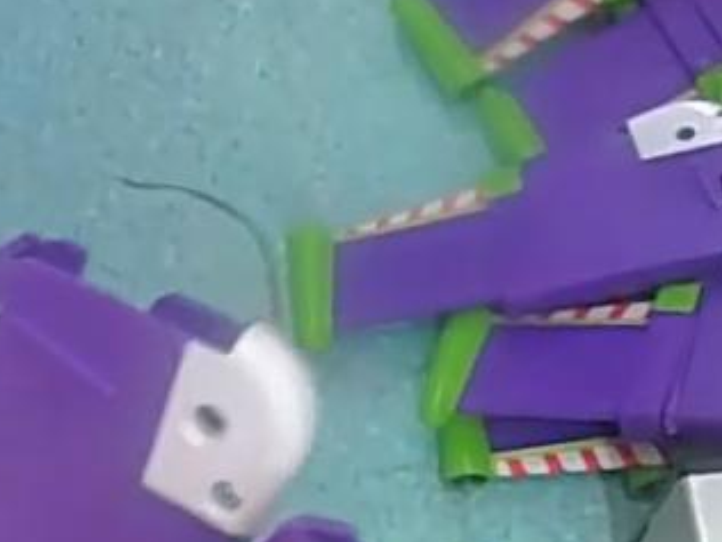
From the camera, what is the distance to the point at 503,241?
34.5 cm

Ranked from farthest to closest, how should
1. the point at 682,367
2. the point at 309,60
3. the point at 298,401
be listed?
the point at 309,60
the point at 682,367
the point at 298,401

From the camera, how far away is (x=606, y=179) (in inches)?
13.65

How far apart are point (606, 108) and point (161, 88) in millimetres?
131

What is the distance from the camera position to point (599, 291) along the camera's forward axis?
33.2 centimetres

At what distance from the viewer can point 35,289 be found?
7.36 inches

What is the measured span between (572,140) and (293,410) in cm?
19.0

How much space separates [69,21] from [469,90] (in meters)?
0.125

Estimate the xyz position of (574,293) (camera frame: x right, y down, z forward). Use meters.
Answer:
(0.053, 0.006, 0.332)

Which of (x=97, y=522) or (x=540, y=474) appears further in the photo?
(x=540, y=474)

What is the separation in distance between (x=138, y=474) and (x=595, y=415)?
144mm

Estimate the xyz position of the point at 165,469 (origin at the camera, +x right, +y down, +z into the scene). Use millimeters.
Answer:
(-28, 28, 189)

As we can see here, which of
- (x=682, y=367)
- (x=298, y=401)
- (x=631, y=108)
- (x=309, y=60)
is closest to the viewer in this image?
(x=298, y=401)

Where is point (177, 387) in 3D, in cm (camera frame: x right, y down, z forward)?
(-2.5, 1.6, 18.3)

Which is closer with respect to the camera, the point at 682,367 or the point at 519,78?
the point at 682,367

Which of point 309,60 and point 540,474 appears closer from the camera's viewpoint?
point 540,474

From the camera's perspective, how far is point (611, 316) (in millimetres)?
328

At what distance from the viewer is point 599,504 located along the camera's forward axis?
326mm

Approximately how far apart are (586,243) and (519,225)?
0.018m

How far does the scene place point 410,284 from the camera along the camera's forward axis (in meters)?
0.346

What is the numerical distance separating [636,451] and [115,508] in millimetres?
164

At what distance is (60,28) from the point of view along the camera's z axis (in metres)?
0.406

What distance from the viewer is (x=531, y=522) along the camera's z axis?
32.8 centimetres
